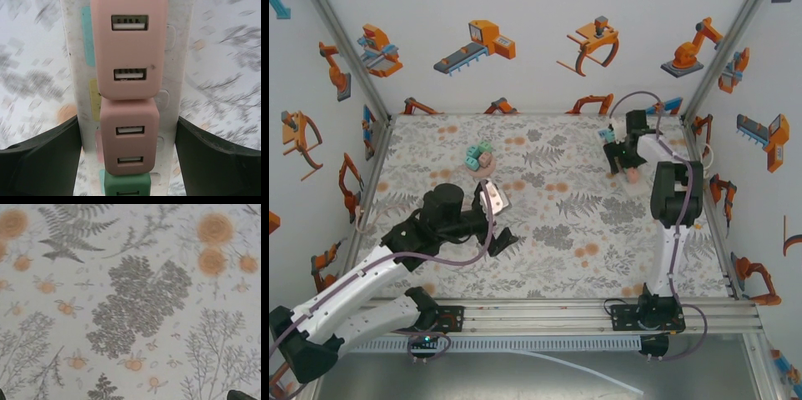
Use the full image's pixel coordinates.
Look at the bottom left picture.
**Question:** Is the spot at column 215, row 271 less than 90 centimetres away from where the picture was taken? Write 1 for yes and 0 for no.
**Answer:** 1

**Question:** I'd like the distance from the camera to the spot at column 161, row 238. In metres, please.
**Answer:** Looks like 0.420 metres.

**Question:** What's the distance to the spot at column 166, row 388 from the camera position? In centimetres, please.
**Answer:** 35.3 centimetres, roughly.

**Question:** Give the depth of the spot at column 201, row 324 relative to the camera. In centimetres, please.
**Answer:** That's 37.8 centimetres.

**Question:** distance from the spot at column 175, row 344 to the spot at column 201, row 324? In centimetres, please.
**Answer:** It comes to 3.5 centimetres.

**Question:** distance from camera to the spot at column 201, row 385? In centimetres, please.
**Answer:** Approximately 35.3 centimetres.

